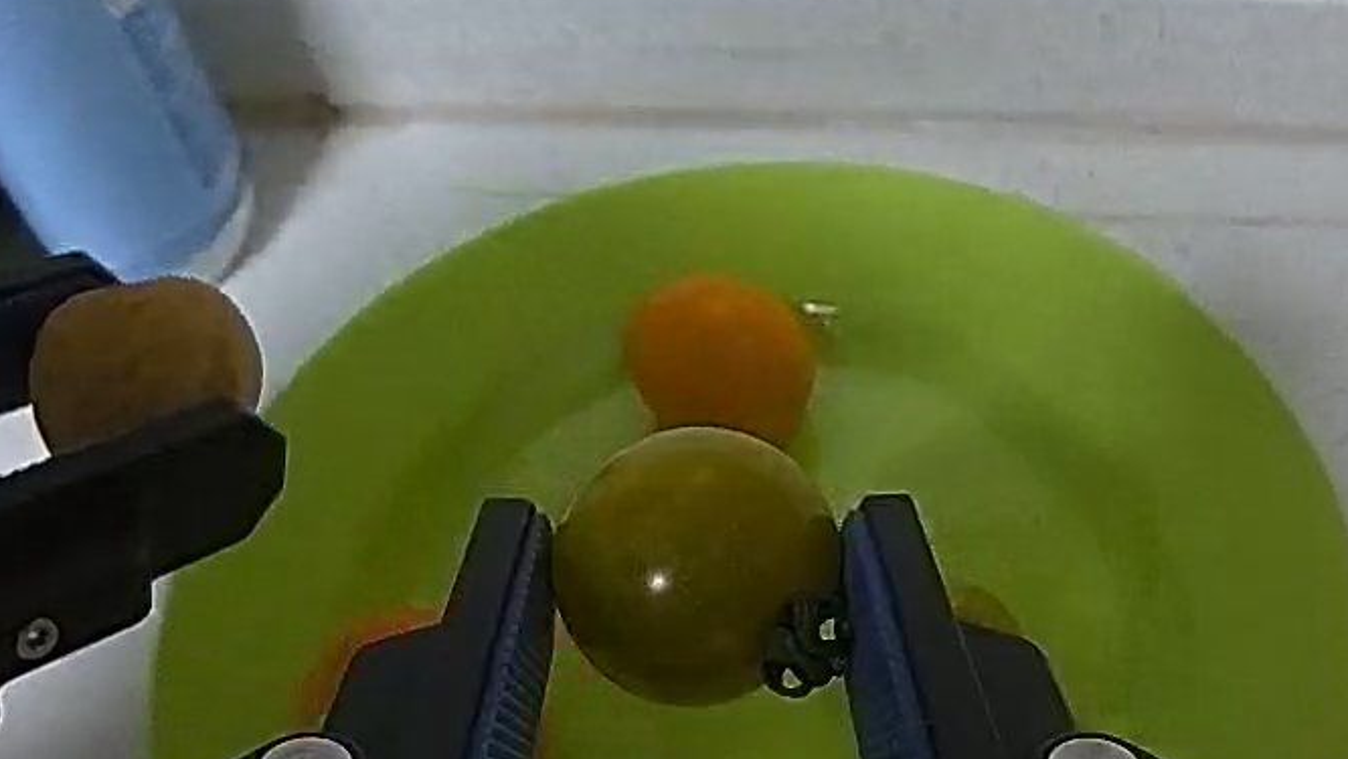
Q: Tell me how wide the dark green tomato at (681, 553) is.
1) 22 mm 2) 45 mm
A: 1)
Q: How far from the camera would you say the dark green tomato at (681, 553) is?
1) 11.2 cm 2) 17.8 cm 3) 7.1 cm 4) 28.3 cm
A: 1)
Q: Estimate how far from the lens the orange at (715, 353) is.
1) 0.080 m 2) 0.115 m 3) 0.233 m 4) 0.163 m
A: 3)
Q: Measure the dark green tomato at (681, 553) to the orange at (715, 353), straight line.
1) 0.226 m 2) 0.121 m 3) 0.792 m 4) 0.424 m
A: 2)
